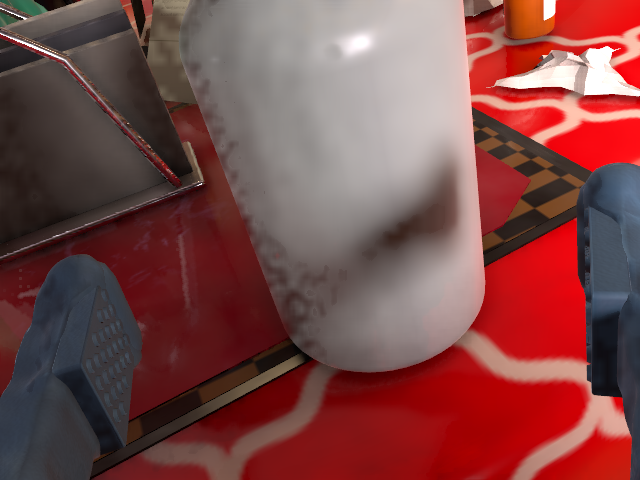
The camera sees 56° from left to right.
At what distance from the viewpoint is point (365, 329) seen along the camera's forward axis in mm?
194

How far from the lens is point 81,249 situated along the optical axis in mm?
322

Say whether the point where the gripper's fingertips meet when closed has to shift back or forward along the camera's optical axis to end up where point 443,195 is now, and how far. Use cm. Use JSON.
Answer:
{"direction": "forward", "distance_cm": 3.8}

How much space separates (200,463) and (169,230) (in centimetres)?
14.5

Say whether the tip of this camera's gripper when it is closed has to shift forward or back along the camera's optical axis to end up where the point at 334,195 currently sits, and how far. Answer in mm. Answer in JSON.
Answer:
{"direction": "forward", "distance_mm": 26}

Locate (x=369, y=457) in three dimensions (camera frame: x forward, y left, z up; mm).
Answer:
(191, -16, -70)

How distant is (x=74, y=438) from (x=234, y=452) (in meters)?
0.109

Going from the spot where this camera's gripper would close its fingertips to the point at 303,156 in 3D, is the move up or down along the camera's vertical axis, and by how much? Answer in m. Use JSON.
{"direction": "up", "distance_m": 0.027}

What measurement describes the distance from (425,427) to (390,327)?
0.035 metres

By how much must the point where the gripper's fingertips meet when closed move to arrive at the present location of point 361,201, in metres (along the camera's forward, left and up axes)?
(0.027, -0.007, 0.016)

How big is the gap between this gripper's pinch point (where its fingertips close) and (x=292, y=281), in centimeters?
5.8

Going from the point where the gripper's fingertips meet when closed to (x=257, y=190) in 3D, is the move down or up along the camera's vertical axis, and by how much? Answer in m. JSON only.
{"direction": "up", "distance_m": 0.020}

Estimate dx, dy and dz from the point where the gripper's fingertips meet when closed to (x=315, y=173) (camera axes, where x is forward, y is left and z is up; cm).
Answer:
(2.2, 0.6, 2.3)

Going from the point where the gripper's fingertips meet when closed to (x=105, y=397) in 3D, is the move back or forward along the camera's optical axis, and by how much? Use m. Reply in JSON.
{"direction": "back", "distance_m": 0.024}

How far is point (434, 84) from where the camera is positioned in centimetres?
15.3

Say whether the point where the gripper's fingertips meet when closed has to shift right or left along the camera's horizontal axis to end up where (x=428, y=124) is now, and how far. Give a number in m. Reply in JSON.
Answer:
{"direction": "right", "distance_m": 0.024}

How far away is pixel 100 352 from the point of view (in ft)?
0.383

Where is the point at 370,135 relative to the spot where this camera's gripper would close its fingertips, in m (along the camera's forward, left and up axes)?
(0.016, -0.008, 0.032)

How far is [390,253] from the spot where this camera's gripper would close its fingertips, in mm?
43

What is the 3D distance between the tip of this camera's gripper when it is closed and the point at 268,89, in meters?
0.046
